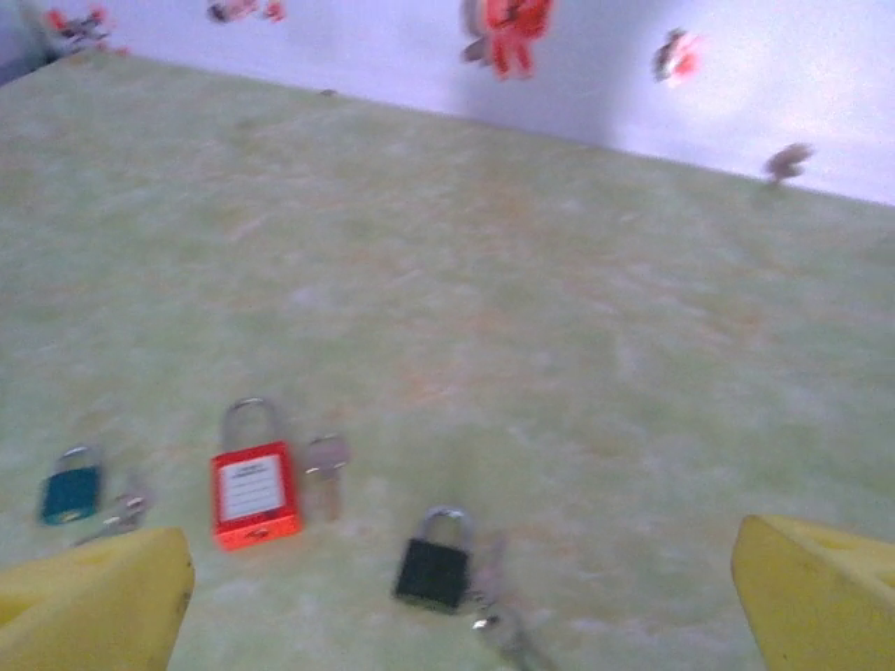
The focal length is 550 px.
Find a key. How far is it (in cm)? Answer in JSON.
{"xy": [327, 453], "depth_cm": 30.9}
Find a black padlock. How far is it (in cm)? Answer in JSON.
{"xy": [434, 579], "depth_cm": 25.5}
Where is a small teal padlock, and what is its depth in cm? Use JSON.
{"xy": [73, 488], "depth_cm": 27.8}
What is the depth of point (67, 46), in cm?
69.6
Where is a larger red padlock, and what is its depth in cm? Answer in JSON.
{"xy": [253, 482], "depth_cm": 27.5}
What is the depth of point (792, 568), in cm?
8.3
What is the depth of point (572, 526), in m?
0.29
